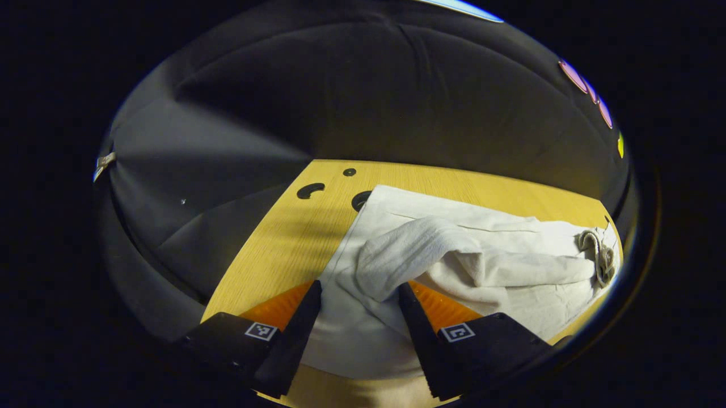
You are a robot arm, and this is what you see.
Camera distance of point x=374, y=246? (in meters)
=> Looking through the camera, point x=374, y=246 is about 0.138 metres away.
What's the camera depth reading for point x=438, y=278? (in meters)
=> The camera sees point x=438, y=278 at a depth of 0.121 metres.
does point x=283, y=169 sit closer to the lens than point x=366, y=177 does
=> no
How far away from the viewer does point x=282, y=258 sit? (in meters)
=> Point x=282, y=258 lies at roughly 0.158 metres from the camera.
